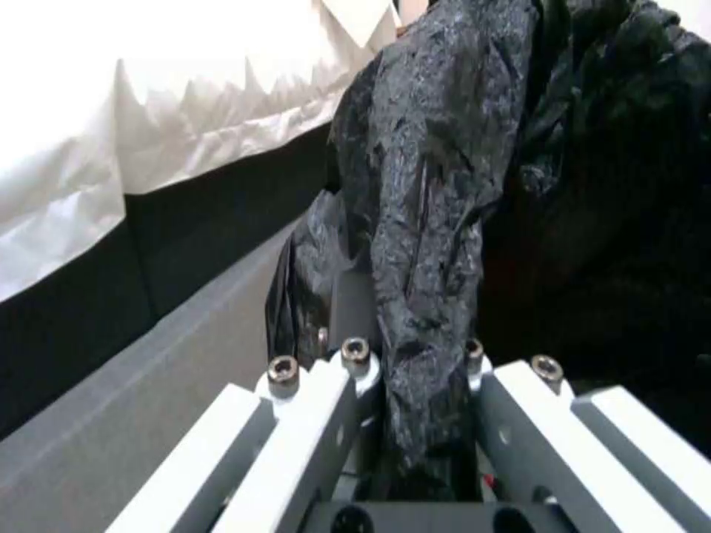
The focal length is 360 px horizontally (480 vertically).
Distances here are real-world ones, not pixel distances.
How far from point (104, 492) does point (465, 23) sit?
42.5cm

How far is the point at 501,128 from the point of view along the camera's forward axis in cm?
11.3

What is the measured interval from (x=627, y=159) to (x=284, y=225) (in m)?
0.55

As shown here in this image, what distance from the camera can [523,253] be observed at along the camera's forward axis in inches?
7.18

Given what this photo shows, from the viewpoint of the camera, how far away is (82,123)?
27.7 cm

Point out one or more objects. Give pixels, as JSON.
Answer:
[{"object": "black liner", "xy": [444, 186]}]

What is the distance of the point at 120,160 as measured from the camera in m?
0.33

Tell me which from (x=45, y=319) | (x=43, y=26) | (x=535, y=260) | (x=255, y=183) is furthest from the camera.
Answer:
(x=255, y=183)

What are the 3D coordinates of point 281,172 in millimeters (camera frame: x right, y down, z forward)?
(-125, -121, 627)

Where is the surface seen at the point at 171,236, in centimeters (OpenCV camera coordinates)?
(-21.7, -2.6, 42.8)

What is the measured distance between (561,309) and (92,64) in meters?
0.36

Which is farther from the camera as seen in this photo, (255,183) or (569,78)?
(255,183)

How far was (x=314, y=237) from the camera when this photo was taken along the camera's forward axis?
14.5cm

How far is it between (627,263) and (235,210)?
0.47m

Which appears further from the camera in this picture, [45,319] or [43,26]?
[45,319]

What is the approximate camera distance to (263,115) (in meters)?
0.51

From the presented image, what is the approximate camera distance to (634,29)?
5.70 inches

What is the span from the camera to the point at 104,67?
0.29 m
